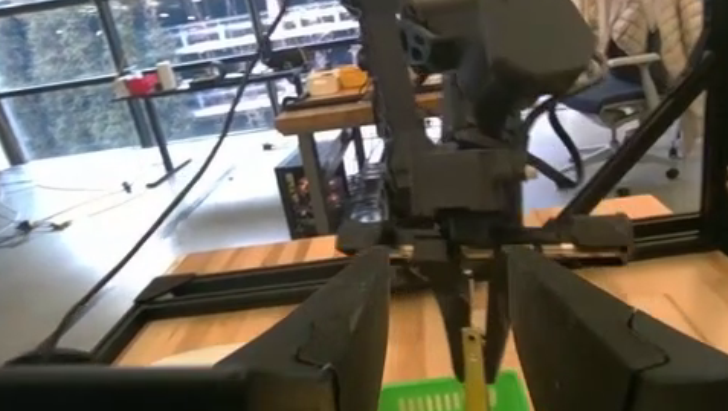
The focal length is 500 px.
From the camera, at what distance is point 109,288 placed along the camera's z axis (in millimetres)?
2785

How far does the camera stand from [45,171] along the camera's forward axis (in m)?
4.924

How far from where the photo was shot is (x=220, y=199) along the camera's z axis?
370.3 centimetres

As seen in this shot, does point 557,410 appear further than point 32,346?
No

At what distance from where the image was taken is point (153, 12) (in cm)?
435.7

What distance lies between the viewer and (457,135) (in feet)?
1.054

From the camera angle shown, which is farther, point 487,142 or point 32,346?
point 32,346

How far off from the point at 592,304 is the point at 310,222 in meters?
2.471

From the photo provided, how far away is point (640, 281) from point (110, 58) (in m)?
4.961

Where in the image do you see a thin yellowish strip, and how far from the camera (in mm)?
(472, 384), 290 mm

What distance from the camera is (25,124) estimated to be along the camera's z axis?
4.877 metres

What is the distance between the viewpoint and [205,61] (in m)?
4.353

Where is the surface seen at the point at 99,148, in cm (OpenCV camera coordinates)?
(-248.3, -54.2, 488.8)

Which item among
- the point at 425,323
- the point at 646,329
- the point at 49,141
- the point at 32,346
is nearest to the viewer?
the point at 646,329

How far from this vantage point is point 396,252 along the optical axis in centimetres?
33.2

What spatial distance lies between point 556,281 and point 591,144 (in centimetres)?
328.5

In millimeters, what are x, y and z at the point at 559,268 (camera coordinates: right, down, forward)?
(37, 12, 90)

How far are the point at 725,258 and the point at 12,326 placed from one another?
3037 millimetres
